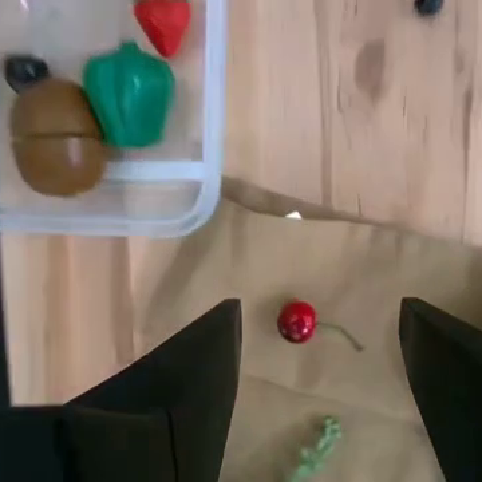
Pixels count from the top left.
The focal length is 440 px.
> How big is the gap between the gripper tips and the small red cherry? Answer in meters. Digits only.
0.148
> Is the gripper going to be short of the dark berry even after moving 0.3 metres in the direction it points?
no
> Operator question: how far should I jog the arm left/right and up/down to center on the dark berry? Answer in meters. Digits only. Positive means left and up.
0.171, 0.061
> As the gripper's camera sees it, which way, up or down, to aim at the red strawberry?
up
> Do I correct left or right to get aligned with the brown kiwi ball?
left
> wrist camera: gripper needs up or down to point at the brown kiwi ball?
up
